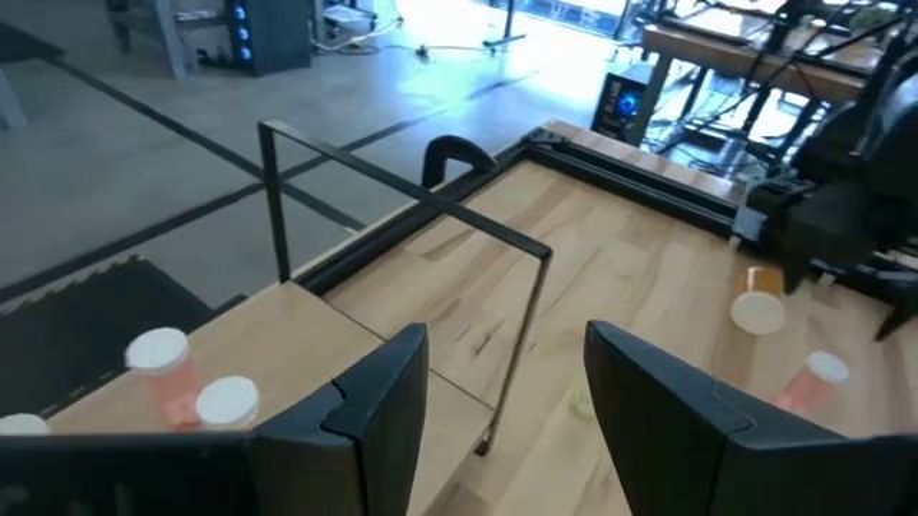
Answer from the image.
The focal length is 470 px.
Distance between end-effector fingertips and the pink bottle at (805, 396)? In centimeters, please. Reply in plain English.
The pink bottle at (805, 396) is located 38.3 cm from the end effector's fingertips.

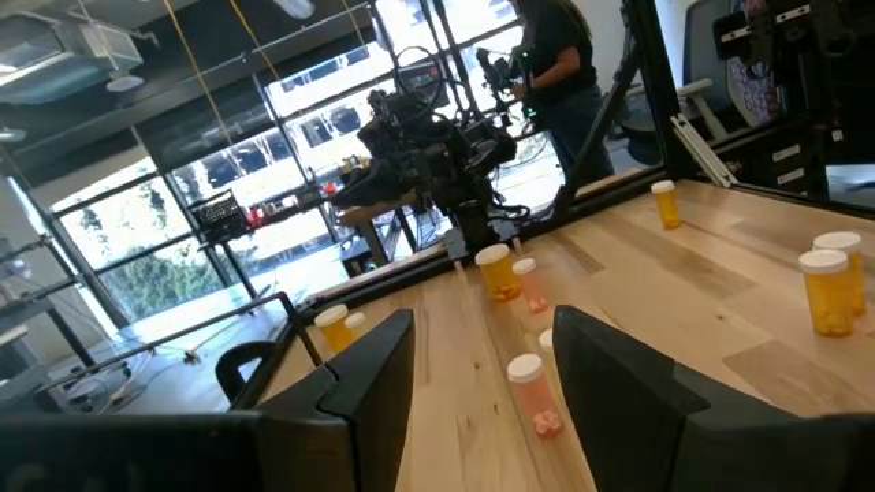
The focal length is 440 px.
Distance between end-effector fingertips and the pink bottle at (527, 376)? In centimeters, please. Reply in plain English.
The pink bottle at (527, 376) is located 23.2 cm from the end effector's fingertips.

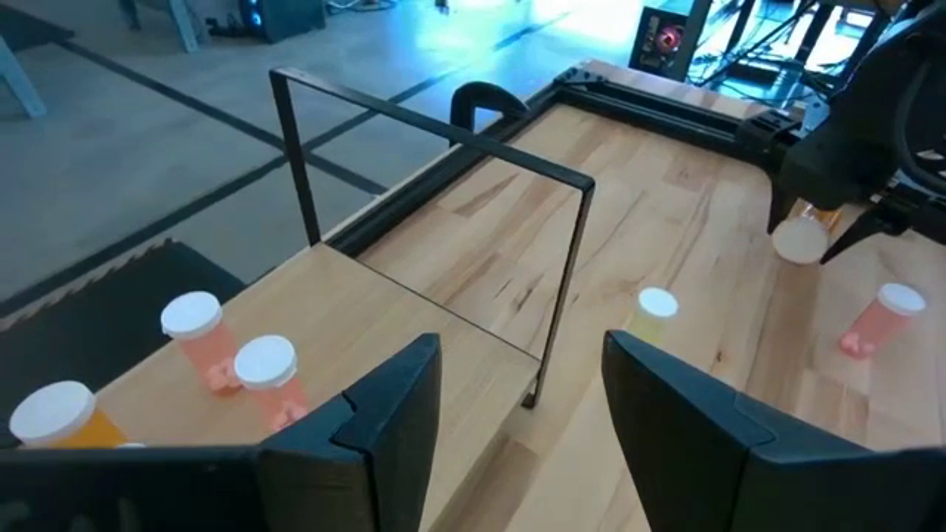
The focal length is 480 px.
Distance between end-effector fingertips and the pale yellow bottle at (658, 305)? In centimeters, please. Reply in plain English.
The pale yellow bottle at (658, 305) is located 23.6 cm from the end effector's fingertips.

